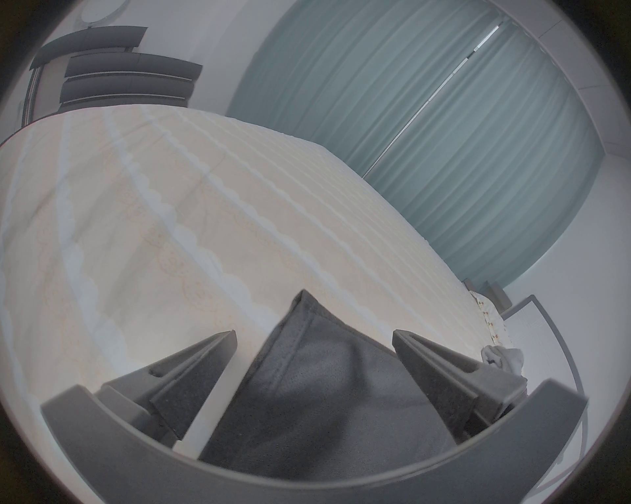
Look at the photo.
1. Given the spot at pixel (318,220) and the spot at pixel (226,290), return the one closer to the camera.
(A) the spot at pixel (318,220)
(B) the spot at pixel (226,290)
(B) the spot at pixel (226,290)
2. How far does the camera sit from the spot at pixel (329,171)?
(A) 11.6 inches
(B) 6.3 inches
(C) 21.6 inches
(C) 21.6 inches
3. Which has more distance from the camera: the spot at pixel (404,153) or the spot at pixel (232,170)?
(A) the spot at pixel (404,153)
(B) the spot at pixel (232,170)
(A) the spot at pixel (404,153)
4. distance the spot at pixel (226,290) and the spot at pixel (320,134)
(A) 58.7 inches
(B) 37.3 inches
(A) 58.7 inches
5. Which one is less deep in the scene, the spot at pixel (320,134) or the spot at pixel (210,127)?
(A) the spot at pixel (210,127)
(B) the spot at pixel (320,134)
(A) the spot at pixel (210,127)
